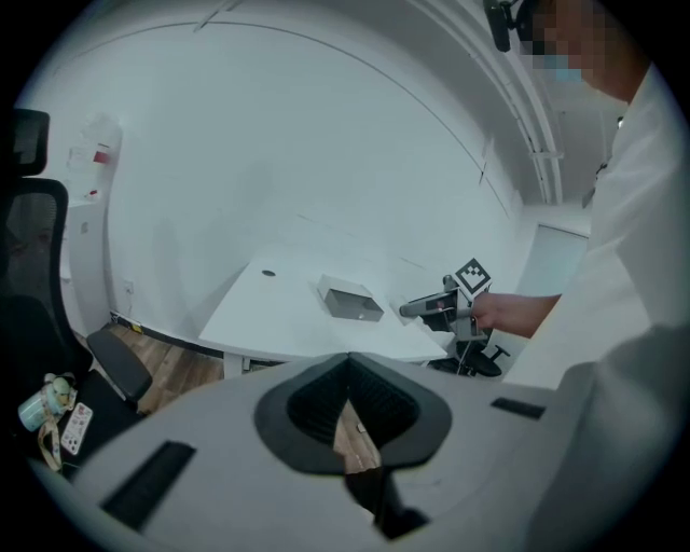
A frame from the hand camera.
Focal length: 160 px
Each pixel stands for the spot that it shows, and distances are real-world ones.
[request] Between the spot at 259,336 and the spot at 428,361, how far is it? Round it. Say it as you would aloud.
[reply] sixty-eight centimetres
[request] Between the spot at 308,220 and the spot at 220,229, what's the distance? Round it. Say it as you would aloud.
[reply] forty-six centimetres
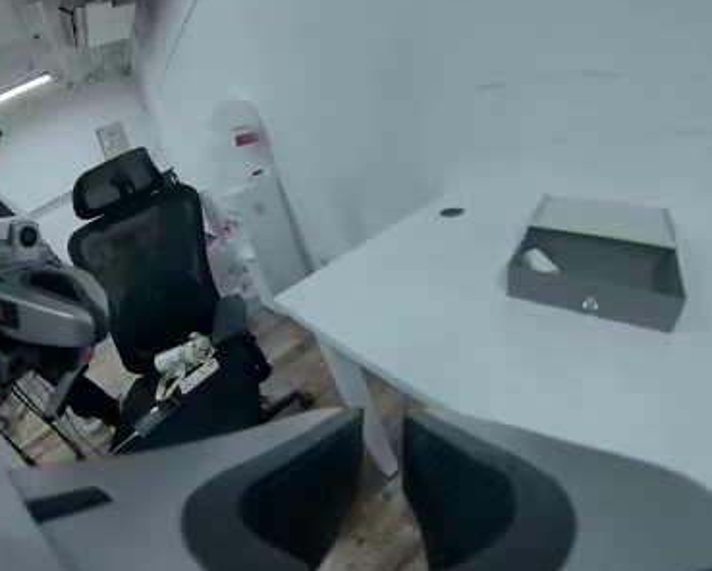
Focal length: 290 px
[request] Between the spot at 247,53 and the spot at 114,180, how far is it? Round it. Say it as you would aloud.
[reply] ninety-six centimetres
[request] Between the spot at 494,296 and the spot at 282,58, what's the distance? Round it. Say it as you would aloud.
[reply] one hundred thirty-two centimetres
